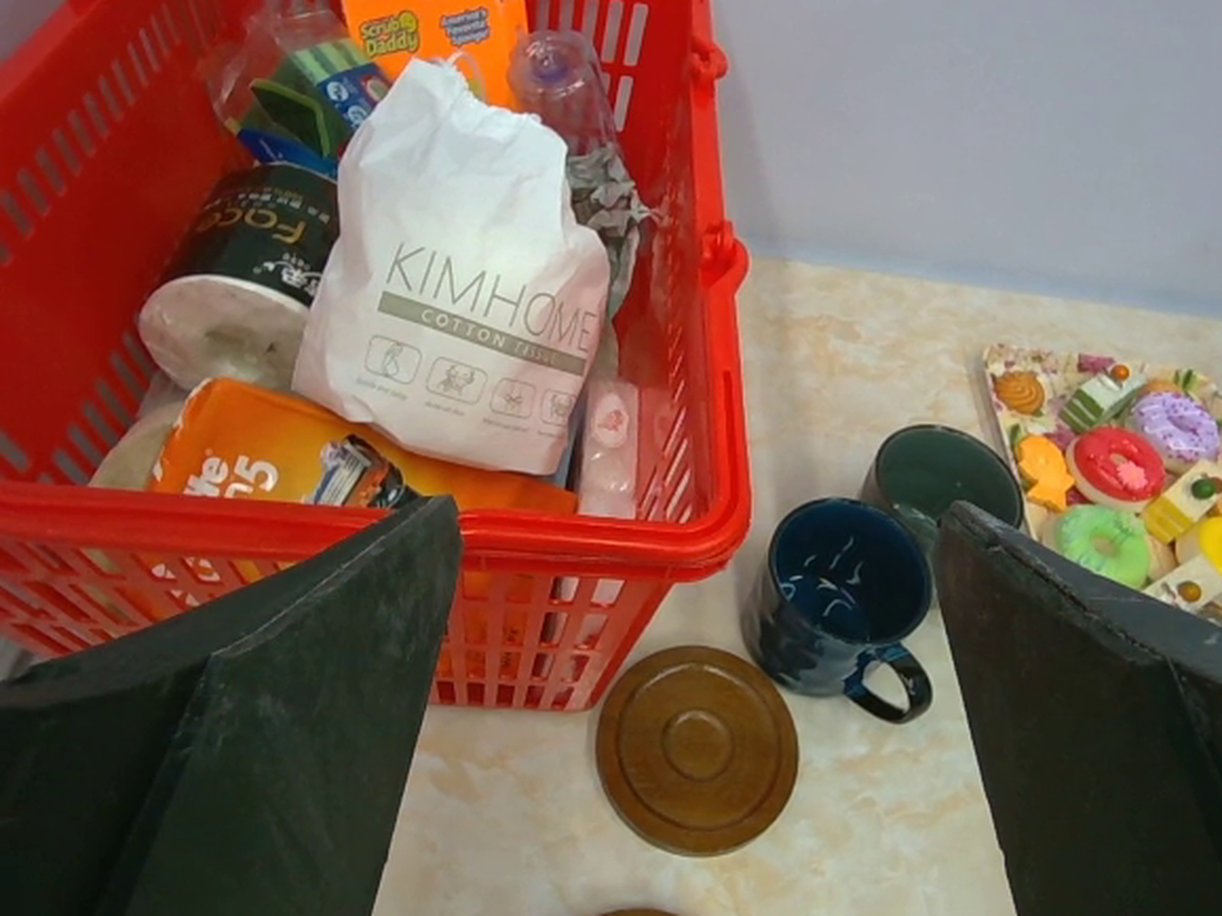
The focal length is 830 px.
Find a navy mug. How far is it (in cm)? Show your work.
Pixel: (841, 587)
Edge pixels: (824, 697), (883, 512)
Apparent size = sqrt((883 - 824)^2 + (697 - 512)^2) = 194 px
Actual size ≈ 10.9 cm
Depth = focal length * actual size / apparent size = 830 * 10.9 / 194 = 46.6 cm
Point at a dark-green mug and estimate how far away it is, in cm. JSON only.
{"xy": [942, 473], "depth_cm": 51.4}
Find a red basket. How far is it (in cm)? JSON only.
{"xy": [638, 530], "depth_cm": 24.5}
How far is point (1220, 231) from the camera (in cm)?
72.7
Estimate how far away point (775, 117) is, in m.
0.644
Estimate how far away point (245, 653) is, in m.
0.082
